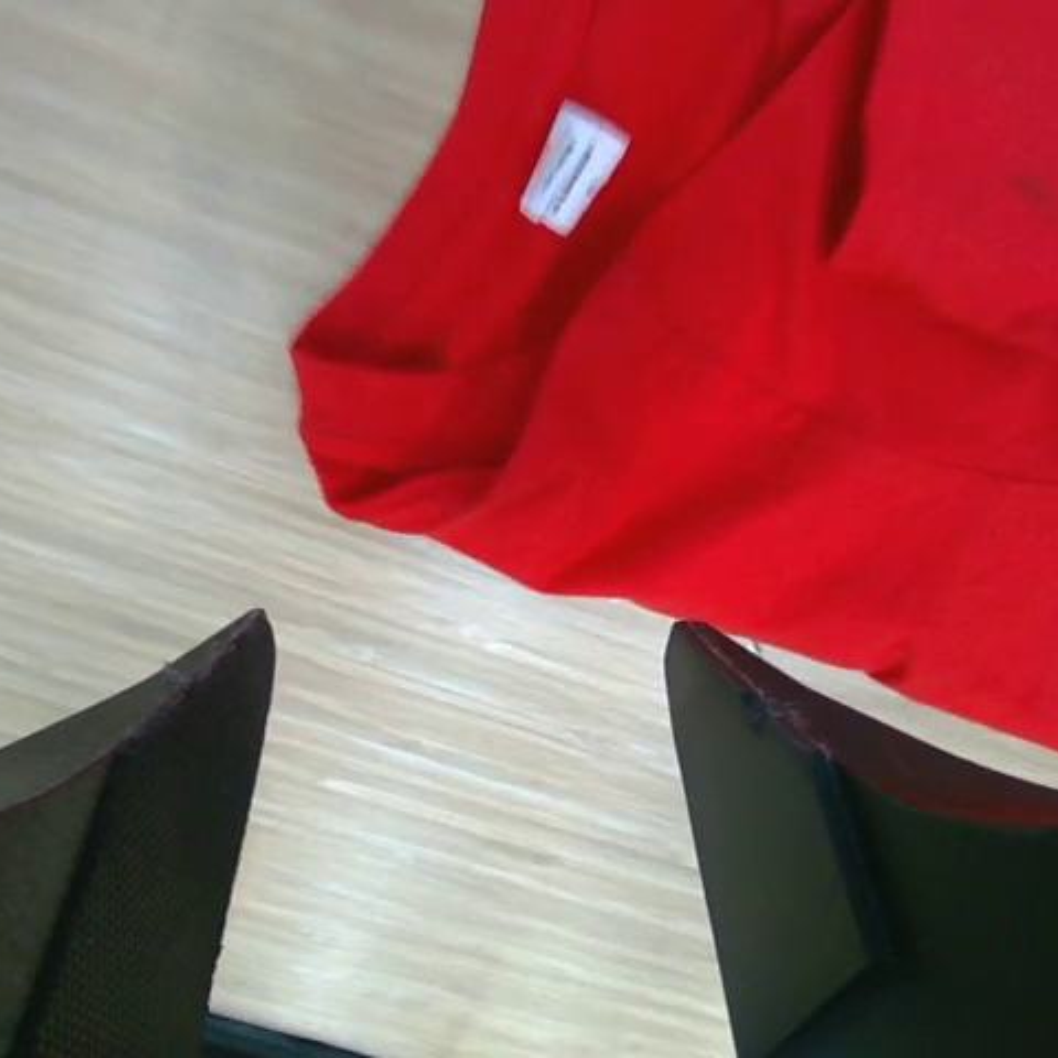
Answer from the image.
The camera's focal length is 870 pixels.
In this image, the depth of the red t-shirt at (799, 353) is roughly 23 centimetres.
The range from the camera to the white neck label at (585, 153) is 21 centimetres.
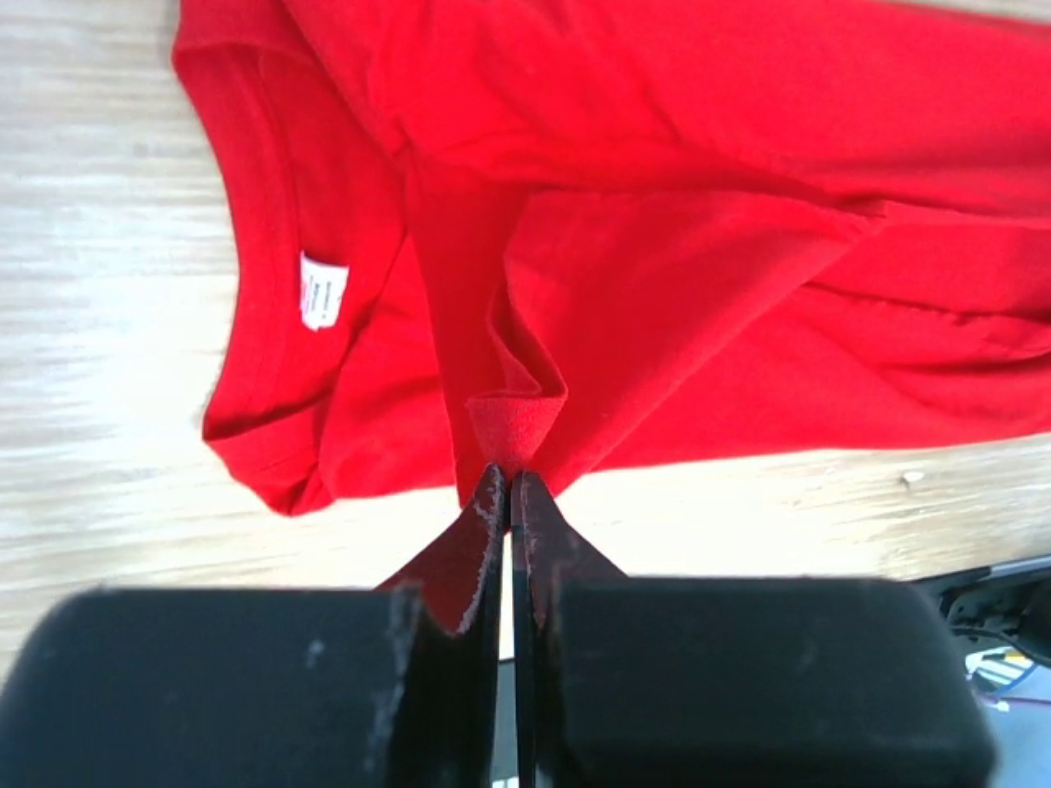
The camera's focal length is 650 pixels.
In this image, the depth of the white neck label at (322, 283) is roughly 26 centimetres.
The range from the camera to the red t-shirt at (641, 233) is 29 centimetres.
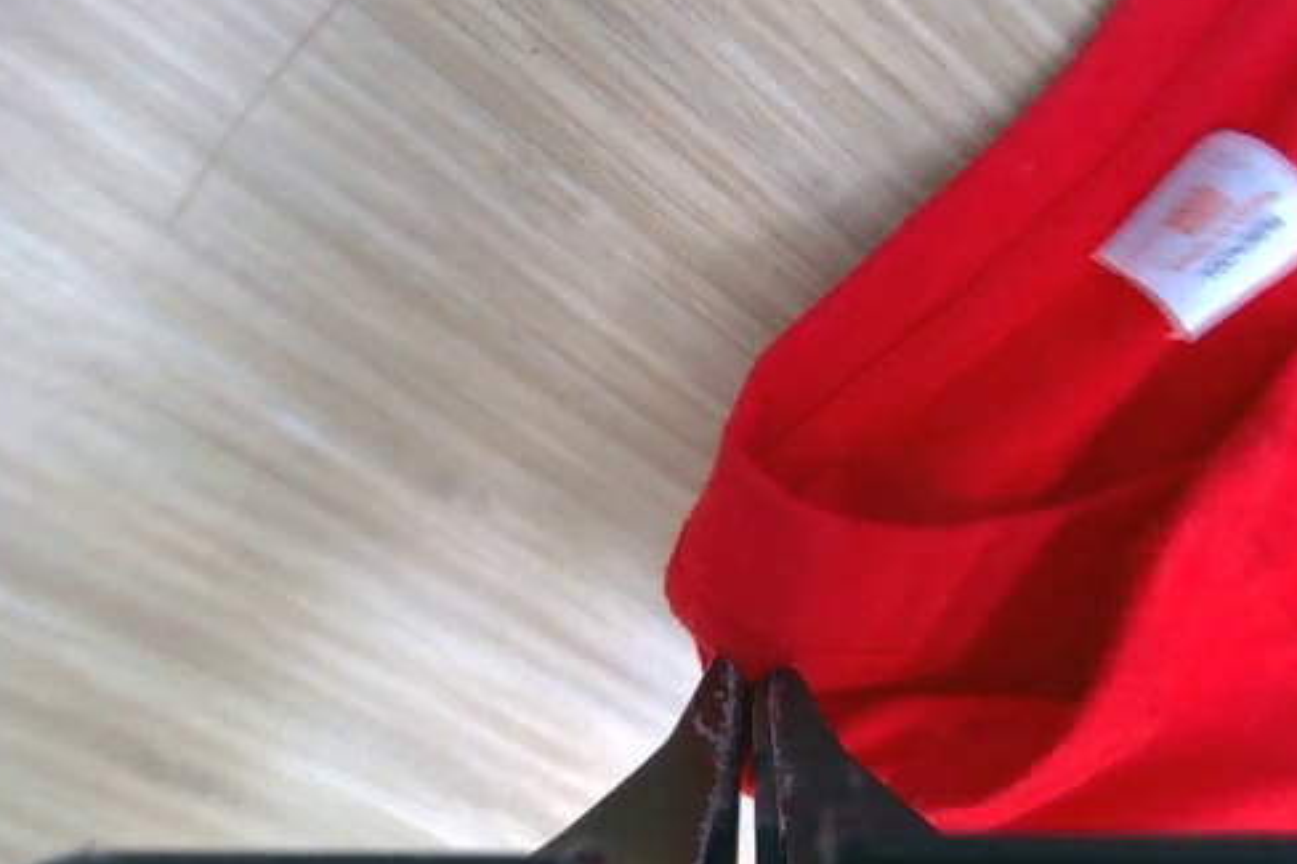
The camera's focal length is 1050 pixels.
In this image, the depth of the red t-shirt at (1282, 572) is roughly 19 centimetres.
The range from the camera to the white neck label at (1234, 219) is 15 centimetres.
